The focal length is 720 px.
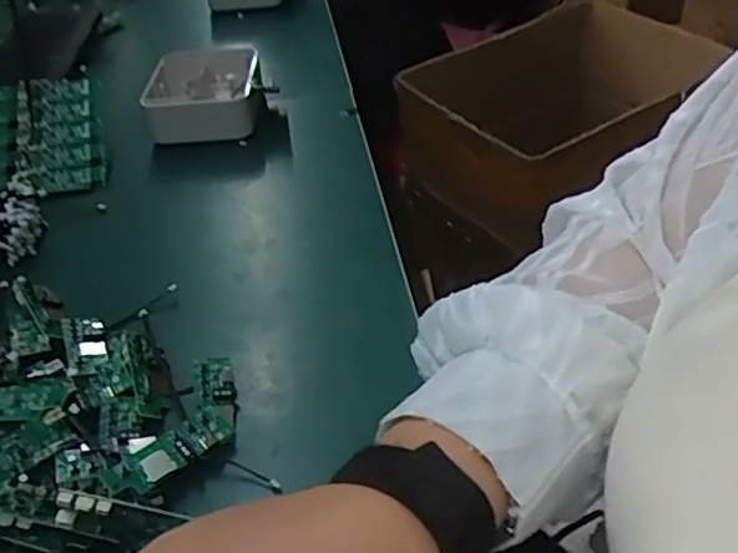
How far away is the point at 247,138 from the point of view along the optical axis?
2.174 feet

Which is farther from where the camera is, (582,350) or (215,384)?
(215,384)

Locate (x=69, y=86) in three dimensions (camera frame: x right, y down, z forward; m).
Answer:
(-0.274, -0.173, 0.659)

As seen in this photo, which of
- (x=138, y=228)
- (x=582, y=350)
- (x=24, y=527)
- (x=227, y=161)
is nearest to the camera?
(x=582, y=350)

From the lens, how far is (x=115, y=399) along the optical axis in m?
0.42

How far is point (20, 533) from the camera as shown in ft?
1.14

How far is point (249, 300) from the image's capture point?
497mm

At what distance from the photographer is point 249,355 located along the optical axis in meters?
0.46

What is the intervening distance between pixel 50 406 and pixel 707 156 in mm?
354

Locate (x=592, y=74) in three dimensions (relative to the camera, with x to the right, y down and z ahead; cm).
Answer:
(32.0, -29.0, 103.4)

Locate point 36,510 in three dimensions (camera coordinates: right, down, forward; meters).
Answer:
(-0.161, 0.113, 0.350)

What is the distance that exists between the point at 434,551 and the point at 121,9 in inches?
36.63

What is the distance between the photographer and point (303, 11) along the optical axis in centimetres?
95.9

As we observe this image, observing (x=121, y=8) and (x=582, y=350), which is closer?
(x=582, y=350)

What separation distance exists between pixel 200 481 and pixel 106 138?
0.38 metres

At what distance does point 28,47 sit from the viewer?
859 millimetres

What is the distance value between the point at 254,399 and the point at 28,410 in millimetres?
125

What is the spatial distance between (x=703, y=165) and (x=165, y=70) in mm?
547

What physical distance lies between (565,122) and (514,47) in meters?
0.17

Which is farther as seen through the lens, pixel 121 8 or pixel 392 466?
pixel 121 8

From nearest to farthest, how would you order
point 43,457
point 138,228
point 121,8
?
point 43,457, point 138,228, point 121,8

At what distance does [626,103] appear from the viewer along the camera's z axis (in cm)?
108.2

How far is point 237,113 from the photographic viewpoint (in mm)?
648
